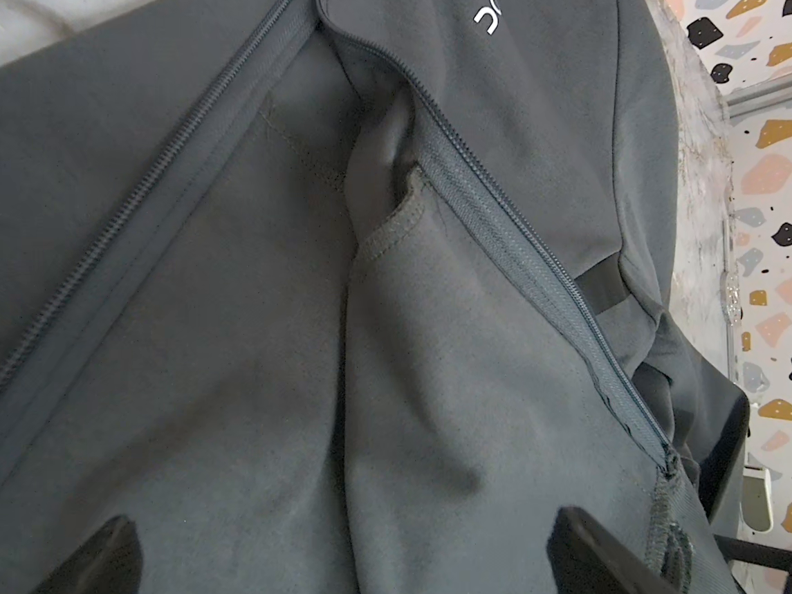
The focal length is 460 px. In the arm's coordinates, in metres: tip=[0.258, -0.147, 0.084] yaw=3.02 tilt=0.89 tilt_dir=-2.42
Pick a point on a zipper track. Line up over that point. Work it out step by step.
Zipper track: pixel (41, 322)
Spot straight below the gripper: (199, 479)
Offset right in the picture ≈ -0.046 m
Offset up in the picture ≈ 0.045 m
Picture right, in the arm's axes = (cos(yaw), sin(yaw)) = (cos(3.02), sin(3.02)) = (-0.993, 0.121)
Picture up, in the arm's axes = (-sin(yaw), cos(yaw)) = (-0.121, -0.993)
Move = offset right * picture right + offset up * picture up = -0.046 * (-0.993, 0.121) + 0.045 * (-0.121, -0.993) = (0.040, -0.050) m
Target = tip + move = (0.258, -0.147) + (0.040, -0.050) = (0.298, -0.197) m
Length of the move = sqrt(0.040^2 + (-0.050)^2) = 0.064 m
Lined up to begin with (within 0.02 m)? 0.064 >= 0.02, so no
